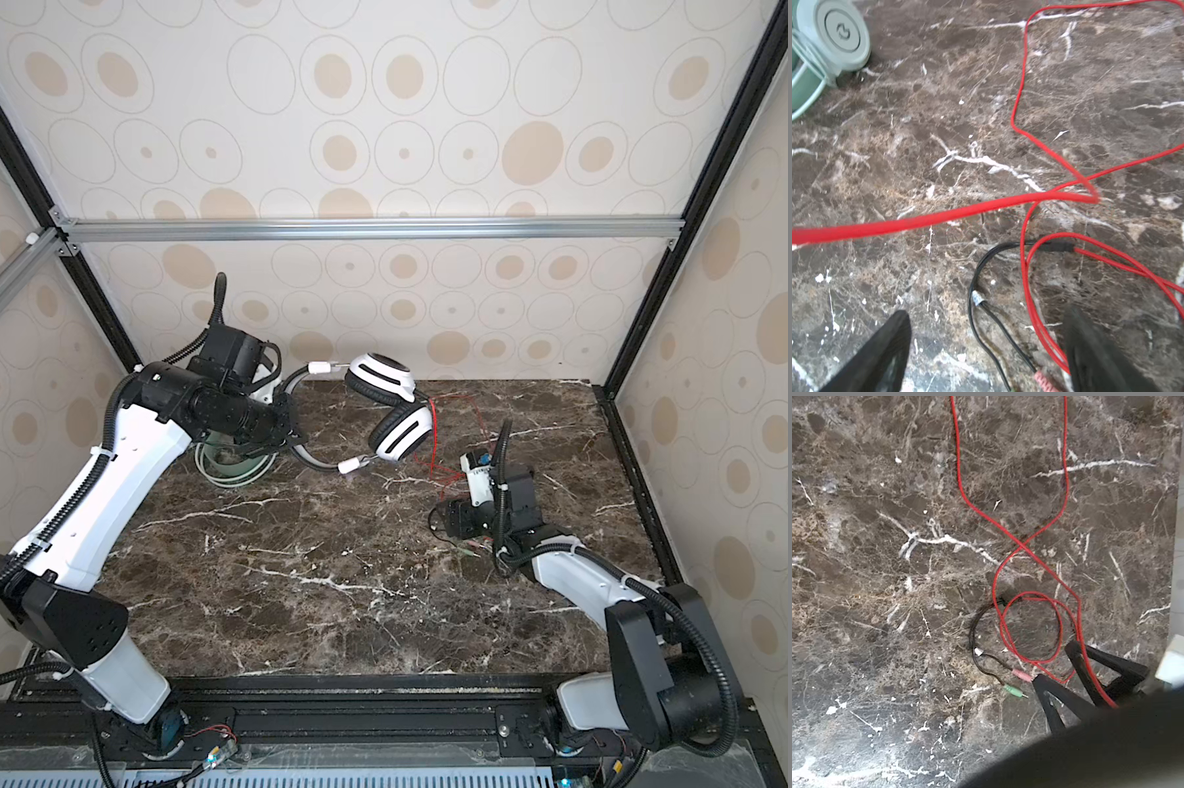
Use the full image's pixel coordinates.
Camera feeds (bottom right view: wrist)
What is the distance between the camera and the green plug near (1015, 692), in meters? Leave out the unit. 0.484
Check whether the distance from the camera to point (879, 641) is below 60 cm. yes
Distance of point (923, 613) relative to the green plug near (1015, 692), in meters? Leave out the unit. 0.172
